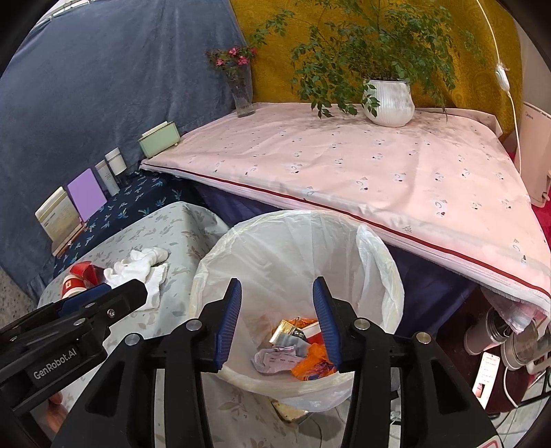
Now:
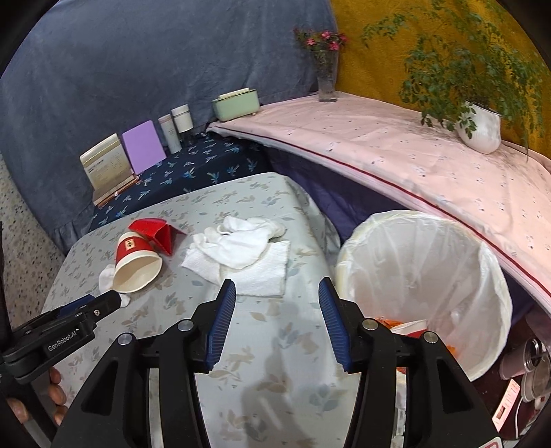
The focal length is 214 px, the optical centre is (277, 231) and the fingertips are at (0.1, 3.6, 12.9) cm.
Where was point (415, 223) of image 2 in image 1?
[284, 223]
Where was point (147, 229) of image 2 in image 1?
[79, 270]
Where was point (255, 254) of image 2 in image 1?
[141, 278]
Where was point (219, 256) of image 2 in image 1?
[119, 284]
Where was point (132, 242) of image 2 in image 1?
[70, 283]
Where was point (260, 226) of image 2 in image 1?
[146, 254]
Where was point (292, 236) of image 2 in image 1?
[172, 258]
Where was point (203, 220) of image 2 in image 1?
[120, 256]
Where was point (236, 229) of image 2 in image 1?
[132, 260]
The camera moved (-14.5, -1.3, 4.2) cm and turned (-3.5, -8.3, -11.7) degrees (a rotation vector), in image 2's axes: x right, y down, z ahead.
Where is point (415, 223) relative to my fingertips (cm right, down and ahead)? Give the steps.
Match in image 1: (284, 223)
Lens distortion: too large to triangulate
Depth by eye ≈ 27.1 cm
Right of the camera ≈ 20.6 cm
Down from the camera ≈ -1.2 cm
Offset = (right, down, depth) − fingertips = (20.6, -1.2, 27.1) − (0.1, 3.6, 12.9) = (20.5, -4.8, 14.2) cm
If I closed now, would that point be between the fingertips? no
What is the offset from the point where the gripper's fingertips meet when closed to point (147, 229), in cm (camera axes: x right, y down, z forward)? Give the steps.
Match in image 1: (79, 270)
Lens distortion: too large to triangulate
Depth by eye ≈ 28.2 cm
Right of the camera ≈ -19.7 cm
Down from the camera ≈ -0.4 cm
Offset = (right, down, depth) − fingertips = (-19.7, -0.4, 28.2) − (0.1, 3.6, 12.9) = (-19.8, -4.0, 15.3) cm
If I closed now, would that point be between the fingertips? no
